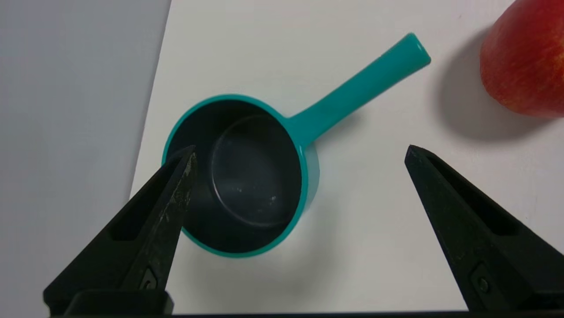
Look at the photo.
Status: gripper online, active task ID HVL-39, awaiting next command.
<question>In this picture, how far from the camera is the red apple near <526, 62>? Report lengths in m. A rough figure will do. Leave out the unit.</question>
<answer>0.14</answer>
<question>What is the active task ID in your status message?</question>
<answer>The active task ID is HVL-39.</answer>
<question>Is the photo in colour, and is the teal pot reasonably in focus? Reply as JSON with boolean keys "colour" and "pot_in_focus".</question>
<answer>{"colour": true, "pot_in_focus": true}</answer>
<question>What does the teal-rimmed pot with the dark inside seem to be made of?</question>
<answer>Probably plastic</answer>
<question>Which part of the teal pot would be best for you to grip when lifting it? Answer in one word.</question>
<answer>Handle</answer>
